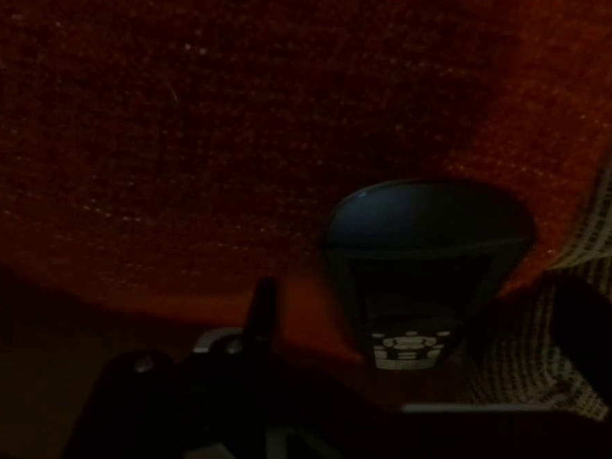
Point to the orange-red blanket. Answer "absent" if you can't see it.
[226, 122]
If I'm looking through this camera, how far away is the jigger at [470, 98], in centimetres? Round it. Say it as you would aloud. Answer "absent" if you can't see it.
absent
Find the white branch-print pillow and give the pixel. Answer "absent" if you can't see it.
absent
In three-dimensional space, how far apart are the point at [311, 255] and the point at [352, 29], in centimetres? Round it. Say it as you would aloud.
eight centimetres
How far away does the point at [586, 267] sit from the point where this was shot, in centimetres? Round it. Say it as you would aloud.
twenty-three centimetres
